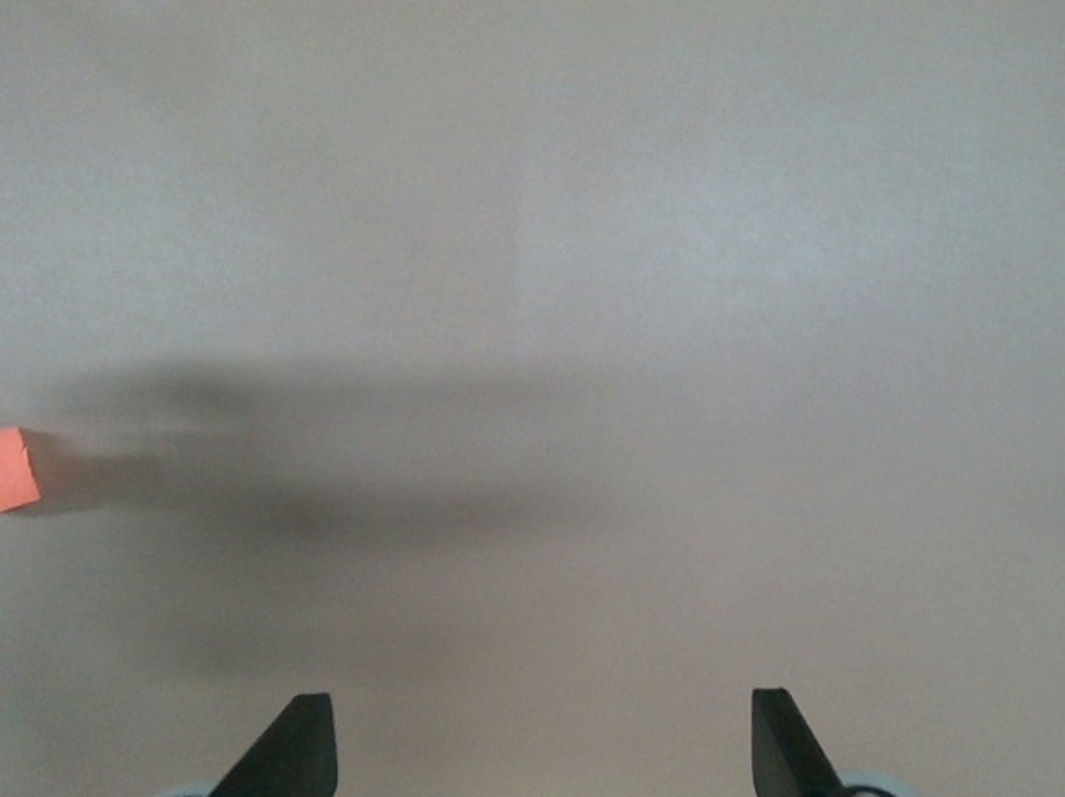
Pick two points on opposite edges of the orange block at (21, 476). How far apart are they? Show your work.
Real size ≈ 6.1 cm
Edge pixels: (21, 431), (21, 504)
Size in the image = 504 - 431 = 73 px
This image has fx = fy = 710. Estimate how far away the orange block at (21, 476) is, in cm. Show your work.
Depth = focal length · real size / size in the image = 710 · 6.1 / 73 = 59.3 cm
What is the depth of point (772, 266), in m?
0.534
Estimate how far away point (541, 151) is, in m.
0.524
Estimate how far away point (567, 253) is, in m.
0.539
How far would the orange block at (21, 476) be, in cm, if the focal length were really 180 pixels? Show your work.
Depth = focal length · real size / size in the image = 180 · 6.1 / 73 = 15.0 cm
